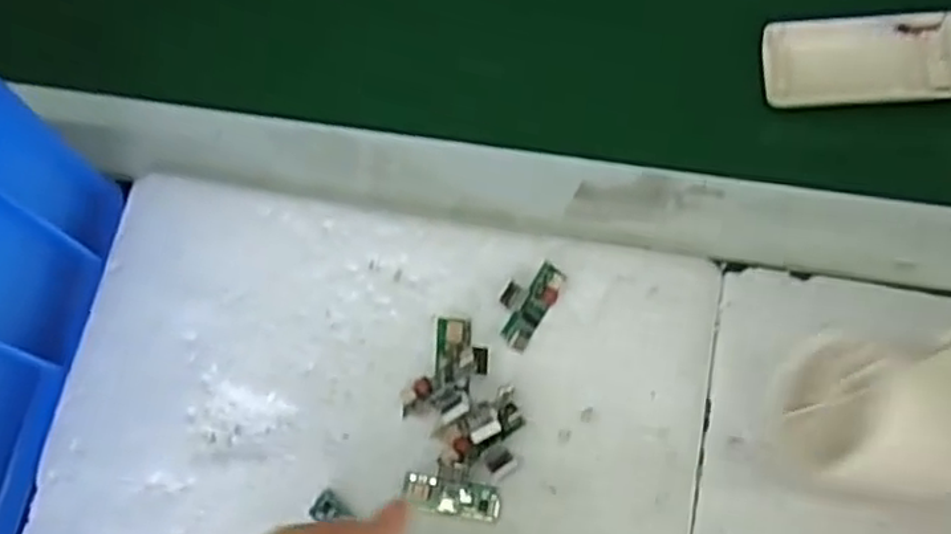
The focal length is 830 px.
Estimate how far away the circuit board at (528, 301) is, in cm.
35.8
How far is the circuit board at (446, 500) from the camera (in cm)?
33.7
